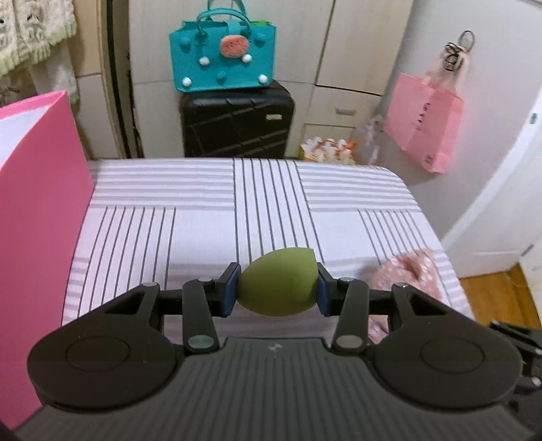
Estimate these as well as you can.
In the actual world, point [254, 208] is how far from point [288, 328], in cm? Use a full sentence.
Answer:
Between point [254, 208] and point [288, 328], the distance is 11.3 cm.
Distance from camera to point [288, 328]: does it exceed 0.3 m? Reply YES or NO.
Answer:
NO.
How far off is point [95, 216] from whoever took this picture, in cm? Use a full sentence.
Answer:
From the viewpoint of this photo, point [95, 216] is 19.2 cm away.
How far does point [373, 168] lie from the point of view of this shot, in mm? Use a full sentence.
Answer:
From where the picture was taken, point [373, 168] is about 315 mm away.
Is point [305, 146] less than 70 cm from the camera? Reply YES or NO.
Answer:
NO.
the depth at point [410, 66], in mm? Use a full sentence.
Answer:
The distance between the lens and point [410, 66] is 782 mm.
